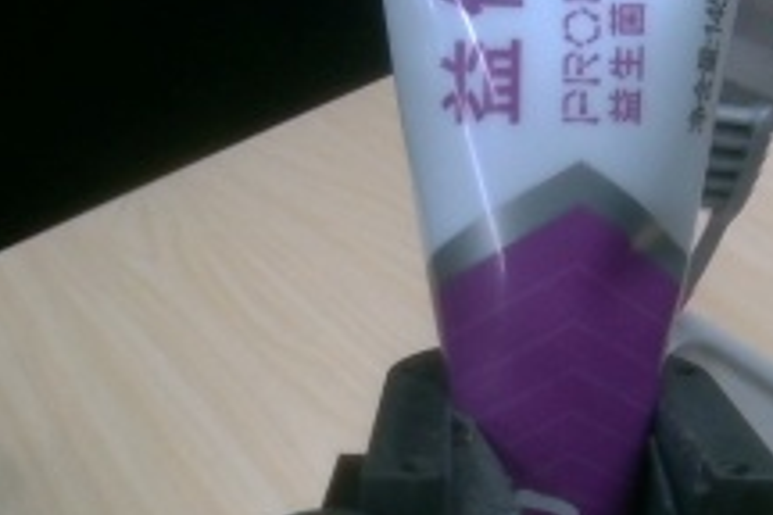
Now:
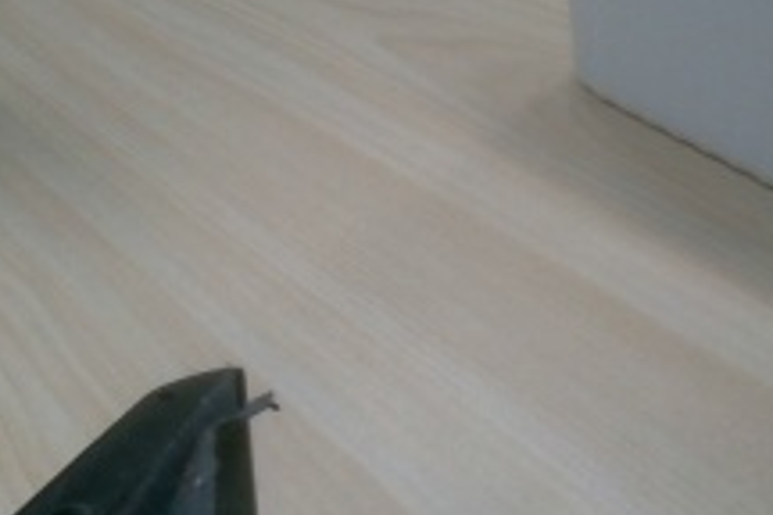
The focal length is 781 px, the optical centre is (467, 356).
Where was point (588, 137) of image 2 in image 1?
out of view
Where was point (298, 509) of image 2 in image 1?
out of view
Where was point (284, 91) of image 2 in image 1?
out of view
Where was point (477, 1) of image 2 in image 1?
hidden
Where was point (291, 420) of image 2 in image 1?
out of view
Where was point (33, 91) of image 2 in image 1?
[38, 456]
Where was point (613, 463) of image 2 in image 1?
out of view
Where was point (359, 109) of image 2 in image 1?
out of view
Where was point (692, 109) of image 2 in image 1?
out of view
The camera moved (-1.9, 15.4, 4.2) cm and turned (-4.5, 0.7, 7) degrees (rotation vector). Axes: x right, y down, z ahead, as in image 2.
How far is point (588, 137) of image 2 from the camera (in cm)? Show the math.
Match in image 1: out of view, so can't triangulate
Estimated depth ≈ 25.1 cm
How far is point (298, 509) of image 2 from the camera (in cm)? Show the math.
Match in image 1: out of view, so can't triangulate
Estimated depth ≈ 18.5 cm
